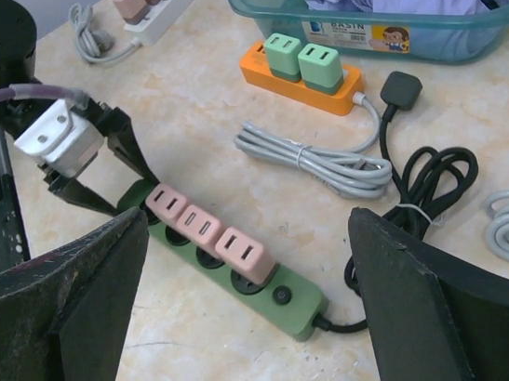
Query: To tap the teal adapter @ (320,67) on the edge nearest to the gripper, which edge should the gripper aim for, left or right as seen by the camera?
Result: left
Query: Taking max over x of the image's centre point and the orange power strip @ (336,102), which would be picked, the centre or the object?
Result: the object
